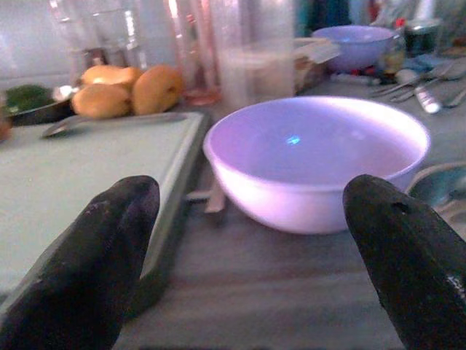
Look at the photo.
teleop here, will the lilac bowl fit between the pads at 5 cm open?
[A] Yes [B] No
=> B
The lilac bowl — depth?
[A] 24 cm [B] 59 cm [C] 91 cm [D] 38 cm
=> A
